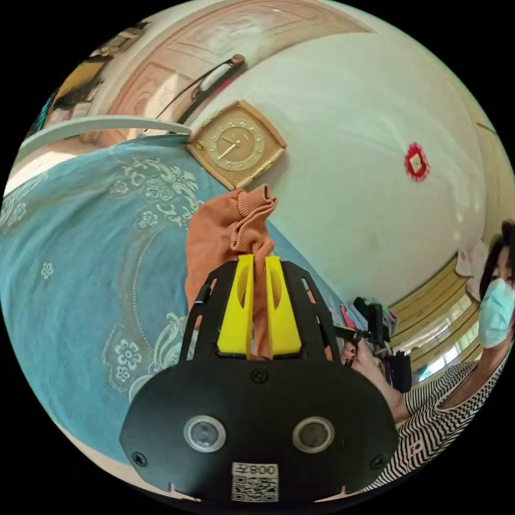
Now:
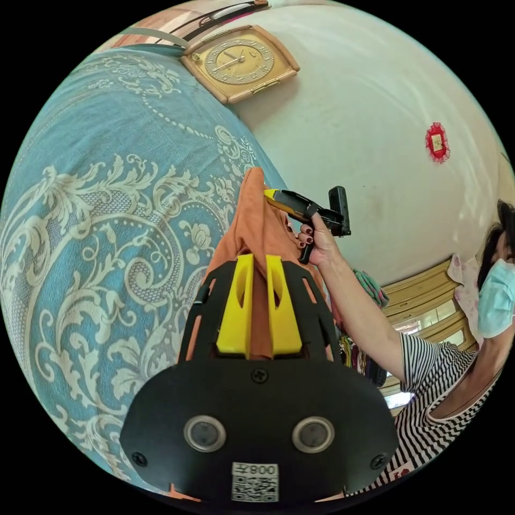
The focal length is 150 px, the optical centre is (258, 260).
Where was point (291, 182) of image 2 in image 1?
[295, 241]
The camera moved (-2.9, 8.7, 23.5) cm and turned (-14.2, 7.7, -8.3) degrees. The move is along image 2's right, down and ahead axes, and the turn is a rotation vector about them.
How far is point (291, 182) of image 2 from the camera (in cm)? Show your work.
Match in image 1: (295, 241)
Lens distortion: too large to triangulate
Estimated depth: about 83.2 cm
